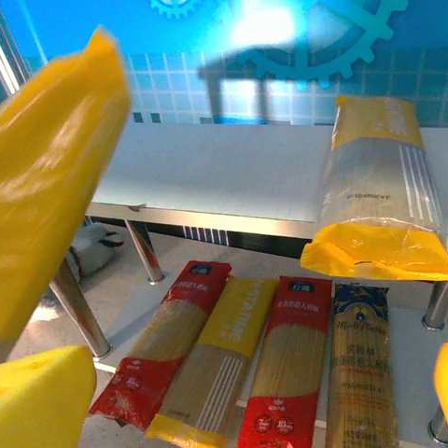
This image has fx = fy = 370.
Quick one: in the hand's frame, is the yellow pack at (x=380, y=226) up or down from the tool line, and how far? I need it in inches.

You'd move 0.8 in down.

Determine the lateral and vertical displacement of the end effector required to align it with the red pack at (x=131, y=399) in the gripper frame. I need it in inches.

You'd move 6.1 in to the left and 12.0 in down.

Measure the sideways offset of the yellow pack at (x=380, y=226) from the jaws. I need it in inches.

Maybe 2.7 in to the right.

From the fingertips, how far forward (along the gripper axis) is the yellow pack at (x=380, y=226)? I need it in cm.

Around 12.3 cm forward.

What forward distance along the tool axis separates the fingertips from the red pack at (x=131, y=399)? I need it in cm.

The red pack at (x=131, y=399): 23.2 cm.

